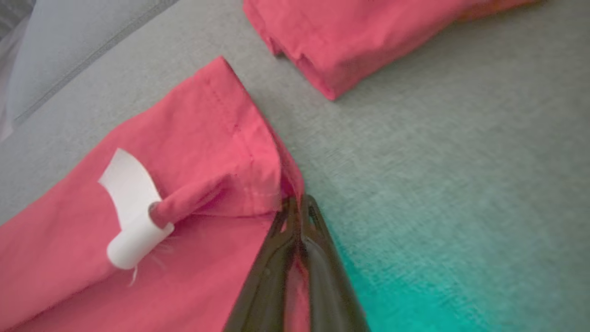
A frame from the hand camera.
distance from camera to point x=430, y=278:
3 inches
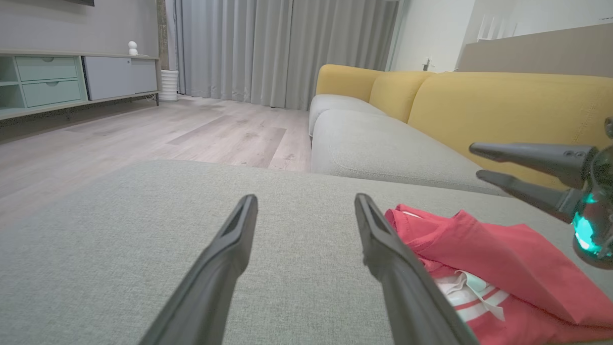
distance from camera to point x=246, y=37:
130 inches
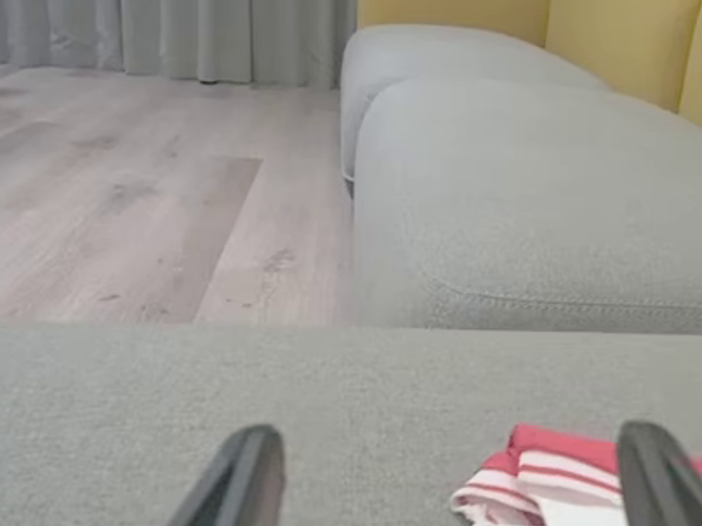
distance from camera to point x=685, y=292:
25 inches
